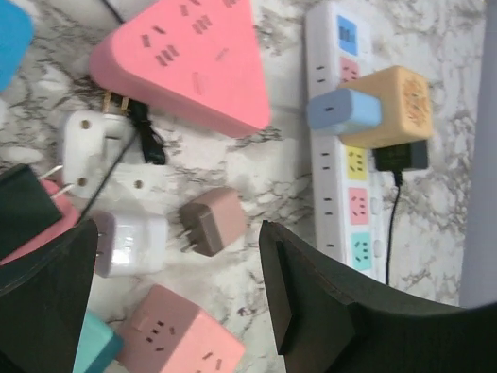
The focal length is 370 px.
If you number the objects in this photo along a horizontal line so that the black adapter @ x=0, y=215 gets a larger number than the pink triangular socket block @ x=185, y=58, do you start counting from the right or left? right
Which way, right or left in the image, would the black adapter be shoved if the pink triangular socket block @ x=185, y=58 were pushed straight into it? left
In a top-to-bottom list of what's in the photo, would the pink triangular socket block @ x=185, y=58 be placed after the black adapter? no
